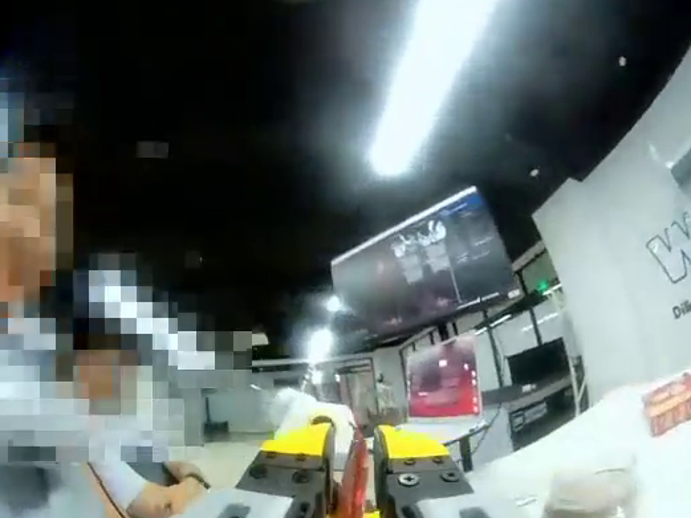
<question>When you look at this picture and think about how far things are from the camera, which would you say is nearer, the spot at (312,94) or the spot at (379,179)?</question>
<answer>the spot at (312,94)</answer>
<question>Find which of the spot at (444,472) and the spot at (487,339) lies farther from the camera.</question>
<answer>the spot at (487,339)</answer>
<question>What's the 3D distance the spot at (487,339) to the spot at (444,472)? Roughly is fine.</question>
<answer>5.0 m</answer>
